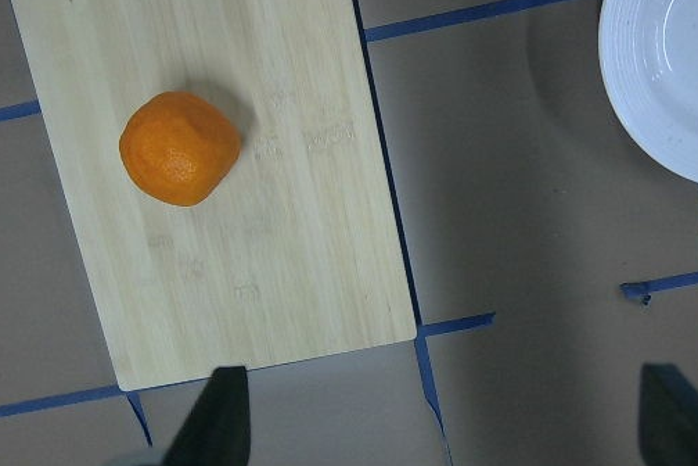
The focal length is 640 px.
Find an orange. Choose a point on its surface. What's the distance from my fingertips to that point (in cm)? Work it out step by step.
Where the fingertips would meet: at (438, 381), depth ≈ 16.0 cm
Orange: at (180, 144), depth ≈ 42.2 cm
Ahead = object depth - fingertip depth = 42.2 - 16.0 = 26.2 cm
Right of the fingertips ≈ -14.9 cm
Down from the fingertips ≈ -6.1 cm
Straight-line distance = sqrt(ahead^2 + right^2 + down^2) = sqrt(26.2^2 + (-14.9)^2 + (-6.1)^2) = 30.8 cm
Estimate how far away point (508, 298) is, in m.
0.51
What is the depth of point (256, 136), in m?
0.48
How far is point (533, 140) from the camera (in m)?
0.49
